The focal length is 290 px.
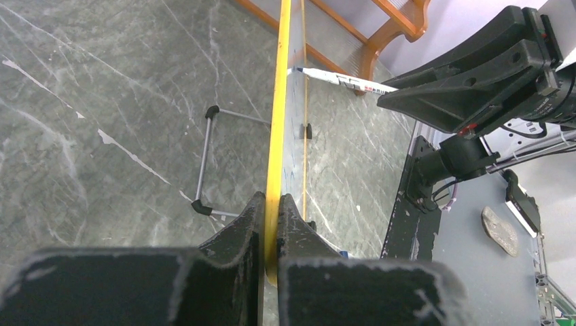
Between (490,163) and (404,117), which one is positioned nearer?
(490,163)

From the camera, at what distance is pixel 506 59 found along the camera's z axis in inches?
8.58

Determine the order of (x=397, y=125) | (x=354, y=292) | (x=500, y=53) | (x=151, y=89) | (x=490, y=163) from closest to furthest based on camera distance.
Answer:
1. (x=354, y=292)
2. (x=500, y=53)
3. (x=151, y=89)
4. (x=490, y=163)
5. (x=397, y=125)

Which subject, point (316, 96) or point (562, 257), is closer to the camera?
point (316, 96)

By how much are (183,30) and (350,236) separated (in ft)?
1.36

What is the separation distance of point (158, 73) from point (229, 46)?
0.460 ft

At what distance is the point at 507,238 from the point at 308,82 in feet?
2.10

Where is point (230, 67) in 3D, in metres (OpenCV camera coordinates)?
(-0.091, -0.156, 0.469)

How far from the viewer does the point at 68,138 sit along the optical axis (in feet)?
1.02

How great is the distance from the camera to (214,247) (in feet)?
0.27

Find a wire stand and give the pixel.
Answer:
(204, 163)

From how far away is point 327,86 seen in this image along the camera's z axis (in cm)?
58.9

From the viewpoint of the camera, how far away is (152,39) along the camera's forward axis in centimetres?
41.1

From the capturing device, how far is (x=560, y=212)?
108.6cm

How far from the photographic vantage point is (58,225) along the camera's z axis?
0.912 feet

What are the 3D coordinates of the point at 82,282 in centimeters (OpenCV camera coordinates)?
(-2.3, 1.3, 3.2)

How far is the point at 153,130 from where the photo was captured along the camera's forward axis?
0.36 m

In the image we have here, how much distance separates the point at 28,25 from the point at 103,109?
4.86 inches
